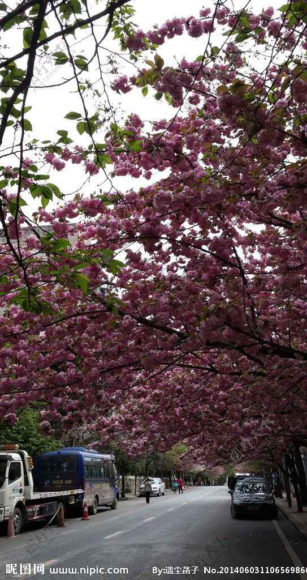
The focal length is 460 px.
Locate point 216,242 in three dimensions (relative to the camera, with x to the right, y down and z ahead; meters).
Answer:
(0.88, -0.66, 6.45)

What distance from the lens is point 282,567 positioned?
8.47 meters

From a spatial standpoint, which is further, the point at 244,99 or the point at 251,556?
the point at 251,556

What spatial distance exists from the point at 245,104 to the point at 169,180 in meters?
1.84

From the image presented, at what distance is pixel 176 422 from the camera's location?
14250 mm

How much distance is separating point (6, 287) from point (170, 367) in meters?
6.41

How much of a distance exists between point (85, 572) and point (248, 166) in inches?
272

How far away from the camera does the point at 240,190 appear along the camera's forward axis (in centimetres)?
588

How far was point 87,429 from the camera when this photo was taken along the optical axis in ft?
57.9

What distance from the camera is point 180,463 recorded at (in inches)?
2301

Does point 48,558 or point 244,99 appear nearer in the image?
point 244,99

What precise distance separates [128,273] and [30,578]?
5165 mm

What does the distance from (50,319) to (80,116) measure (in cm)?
471

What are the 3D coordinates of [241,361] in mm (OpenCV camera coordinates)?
(1887, 1528, 10008)

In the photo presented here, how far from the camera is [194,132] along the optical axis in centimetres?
605

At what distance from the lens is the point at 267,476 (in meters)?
46.8

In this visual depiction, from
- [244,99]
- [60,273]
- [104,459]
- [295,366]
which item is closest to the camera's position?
[244,99]

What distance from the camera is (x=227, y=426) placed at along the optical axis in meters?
13.8

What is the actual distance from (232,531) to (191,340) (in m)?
9.66

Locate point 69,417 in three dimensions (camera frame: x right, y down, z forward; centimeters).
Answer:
(-193, 291, 1064)

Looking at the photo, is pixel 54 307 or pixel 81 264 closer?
pixel 81 264

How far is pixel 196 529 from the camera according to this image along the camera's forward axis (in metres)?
14.2

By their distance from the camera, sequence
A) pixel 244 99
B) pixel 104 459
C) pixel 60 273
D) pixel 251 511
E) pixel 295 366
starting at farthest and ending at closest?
1. pixel 104 459
2. pixel 251 511
3. pixel 295 366
4. pixel 60 273
5. pixel 244 99
